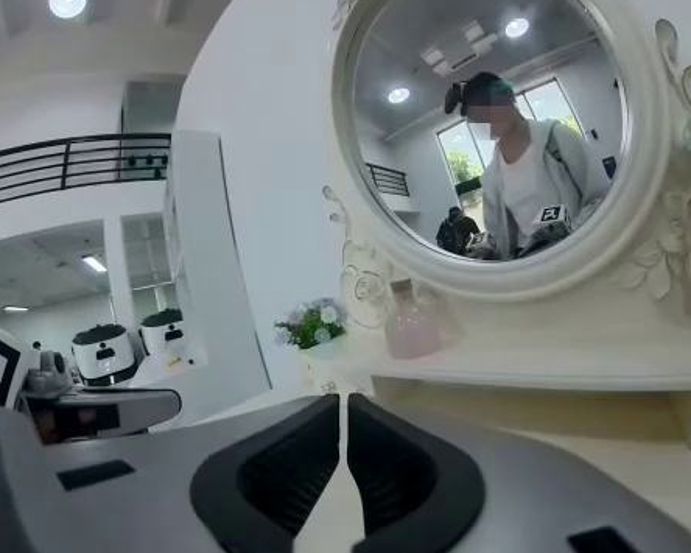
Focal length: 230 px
Tell me: the spot at pixel (x=184, y=380) or the spot at pixel (x=148, y=343), which is nearer the camera?
1) the spot at pixel (x=184, y=380)
2) the spot at pixel (x=148, y=343)
Answer: 1) the spot at pixel (x=184, y=380)
Using depth, how far is the spot at pixel (x=223, y=167) from the spot at pixel (x=302, y=363)?
1) 1.06 m
2) 0.55 m
Answer: 1) 1.06 m
Which of the spot at pixel (x=167, y=181) and the spot at pixel (x=260, y=159) is at the greater distance from the camera?
1) the spot at pixel (x=260, y=159)
2) the spot at pixel (x=167, y=181)
Answer: 2) the spot at pixel (x=167, y=181)
Which one is more distant from the lens: the spot at pixel (x=302, y=363) or the spot at pixel (x=478, y=223)?
1) the spot at pixel (x=478, y=223)
2) the spot at pixel (x=302, y=363)
Answer: 2) the spot at pixel (x=302, y=363)
Distance of the spot at pixel (x=223, y=167) from the lens?
1) 1.80 m
2) 1.06 m
Answer: 2) 1.06 m
